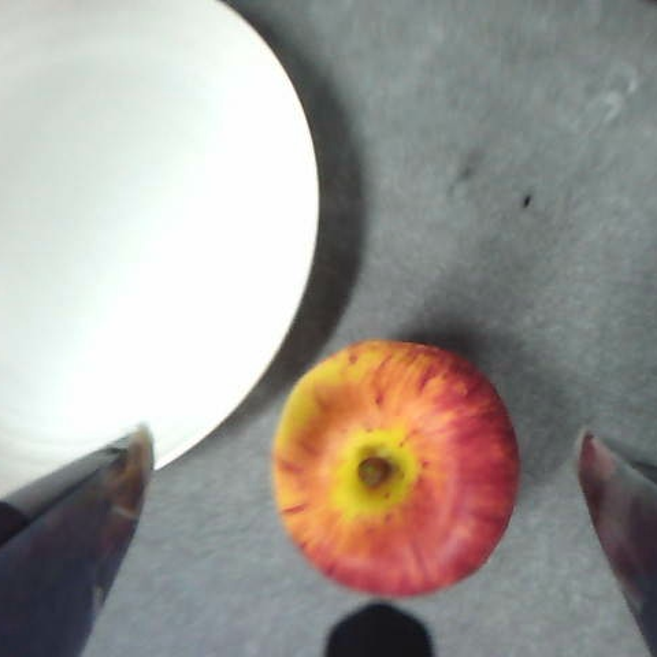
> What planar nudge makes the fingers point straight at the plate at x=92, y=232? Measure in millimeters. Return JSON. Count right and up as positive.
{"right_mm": -111, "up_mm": 18}
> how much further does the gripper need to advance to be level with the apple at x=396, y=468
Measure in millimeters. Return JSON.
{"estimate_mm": 19}
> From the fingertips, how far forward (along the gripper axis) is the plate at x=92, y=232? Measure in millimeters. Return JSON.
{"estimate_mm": 130}
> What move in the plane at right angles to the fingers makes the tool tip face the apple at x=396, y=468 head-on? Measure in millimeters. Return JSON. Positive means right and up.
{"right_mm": 7, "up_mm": -19}
